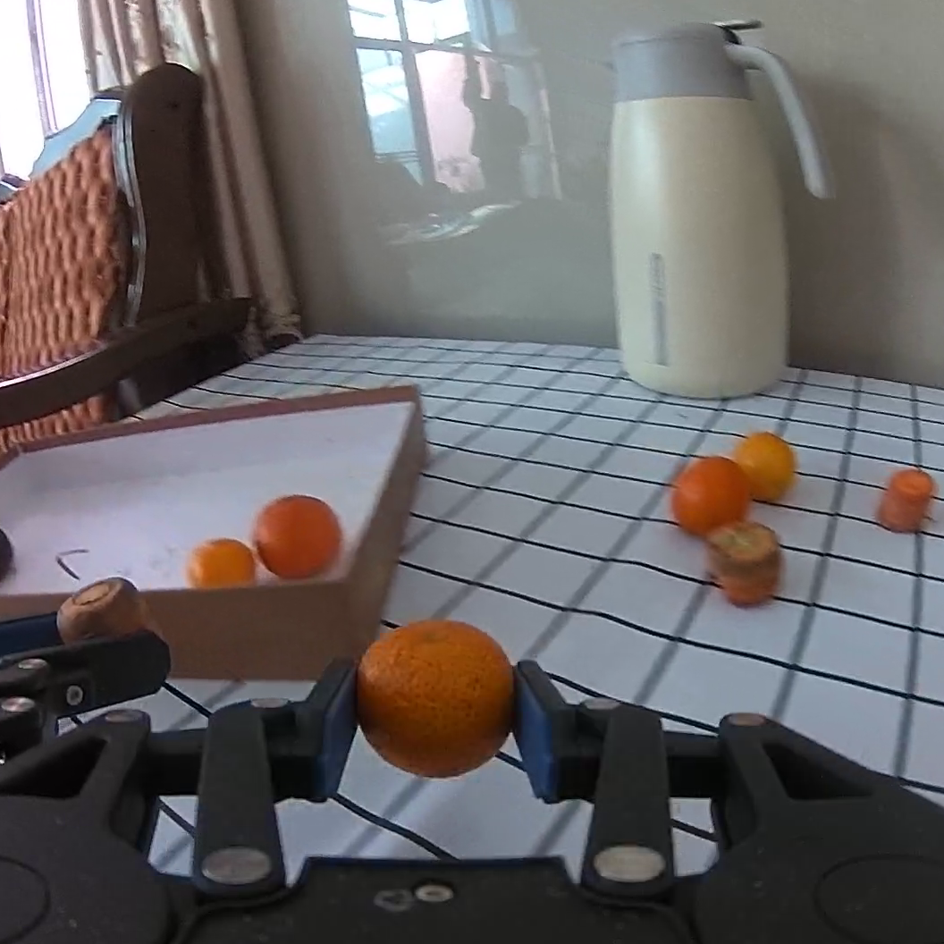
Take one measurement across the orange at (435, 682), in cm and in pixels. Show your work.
True size ≈ 3.2 cm
Edge pixels: (435, 620), (435, 778)
Size in the image = 778 - 620 = 158 px
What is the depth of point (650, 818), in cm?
6.5
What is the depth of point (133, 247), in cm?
71.1
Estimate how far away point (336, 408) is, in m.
0.419
